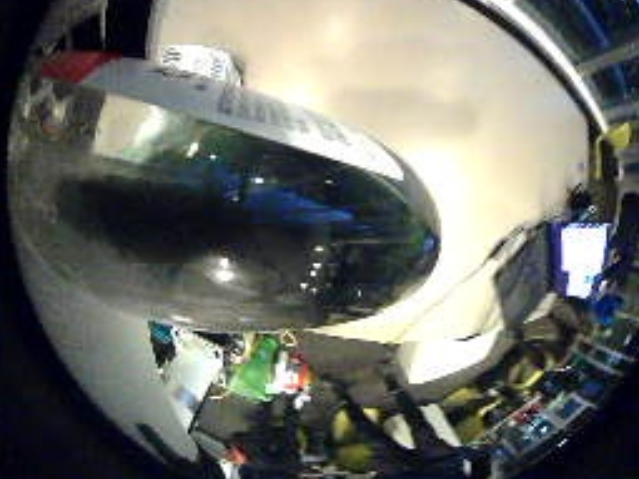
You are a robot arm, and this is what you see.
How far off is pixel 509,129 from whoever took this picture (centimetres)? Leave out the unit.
25.3
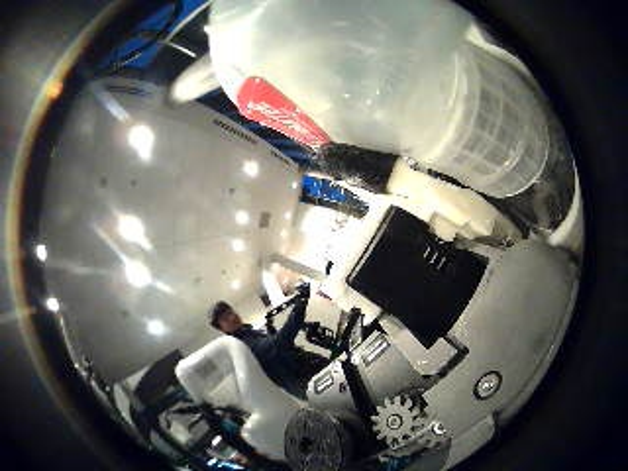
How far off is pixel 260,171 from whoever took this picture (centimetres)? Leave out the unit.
420.6
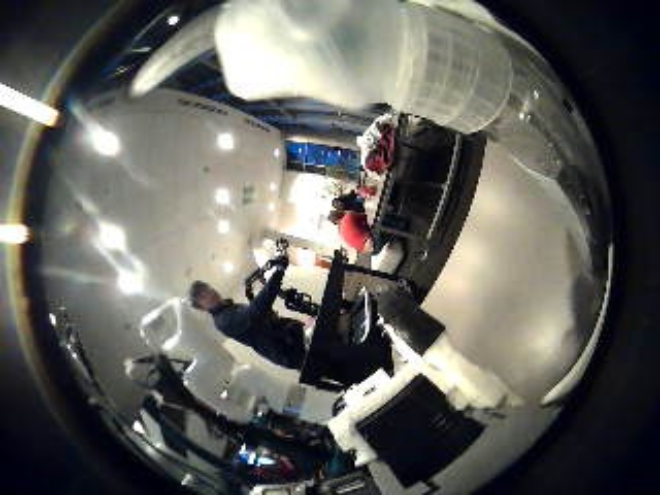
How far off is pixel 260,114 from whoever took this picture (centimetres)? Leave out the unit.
379.2
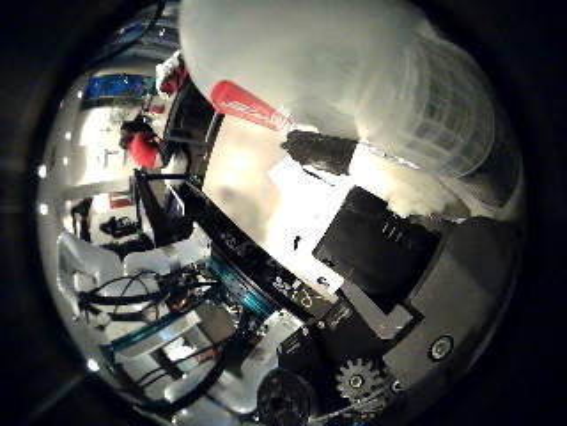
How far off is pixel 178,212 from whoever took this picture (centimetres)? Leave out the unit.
78.6
